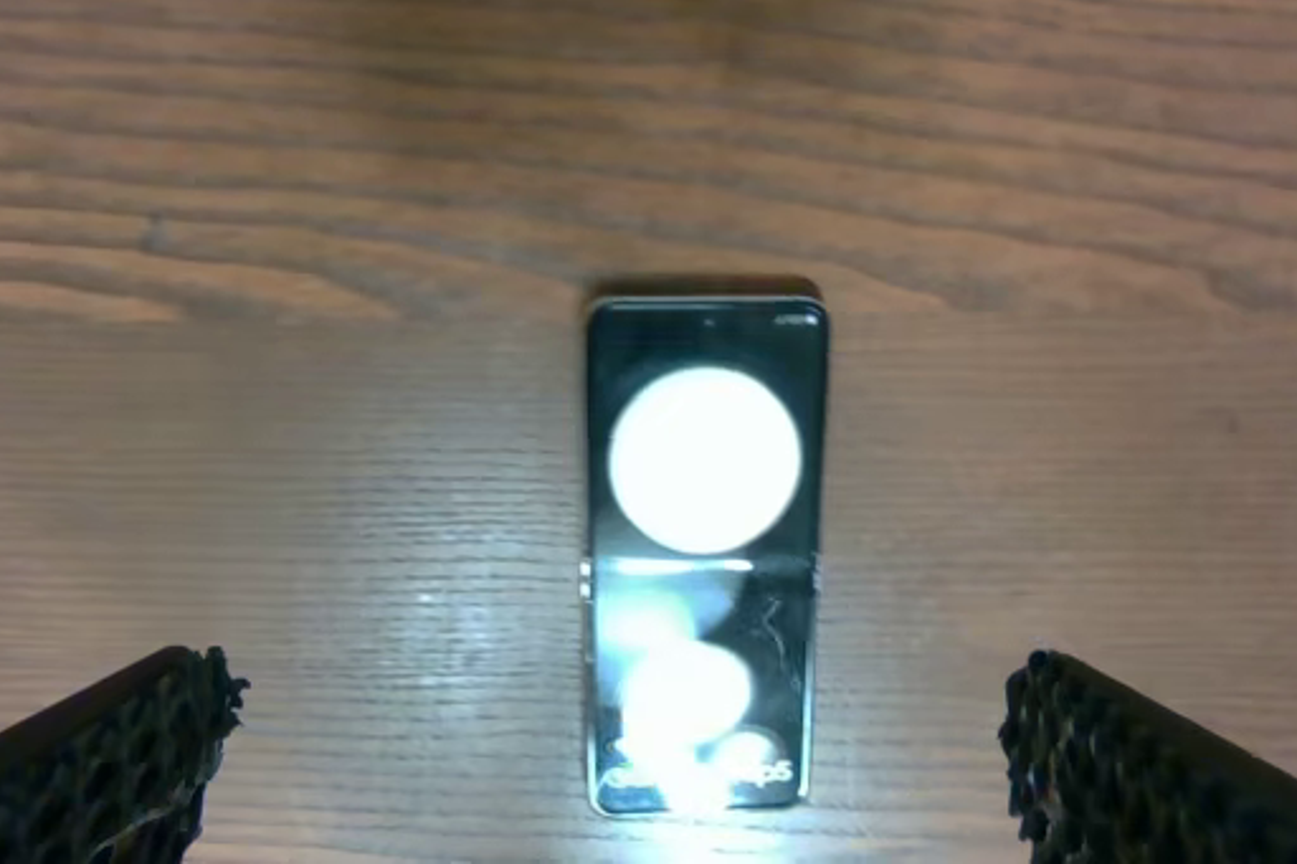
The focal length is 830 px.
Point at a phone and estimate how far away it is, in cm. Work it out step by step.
Position in the image: (708, 548)
Edge pixels: (698, 806), (709, 289)
Size in the image = √((709 - 698)² + (806 - 289)²) = 517 px
Physical size ≈ 16.2 cm
Depth = focal length × physical size / size in the image = 830 × 16.2 / 517 = 26.0 cm
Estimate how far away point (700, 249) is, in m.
0.23
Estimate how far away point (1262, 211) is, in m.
0.24
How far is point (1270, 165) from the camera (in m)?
0.24
